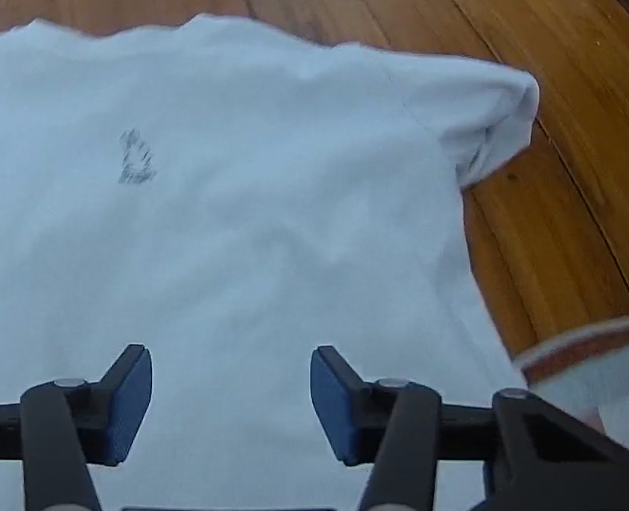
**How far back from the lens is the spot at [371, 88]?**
44.9 cm.

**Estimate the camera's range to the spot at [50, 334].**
29.5 cm.

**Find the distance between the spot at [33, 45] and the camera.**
40.1 cm.

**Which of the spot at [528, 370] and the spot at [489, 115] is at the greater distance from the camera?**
The spot at [489, 115].

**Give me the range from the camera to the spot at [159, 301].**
32.4 cm.

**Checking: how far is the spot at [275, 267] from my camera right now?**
35.6 cm.

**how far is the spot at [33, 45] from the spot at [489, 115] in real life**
39.4 cm.

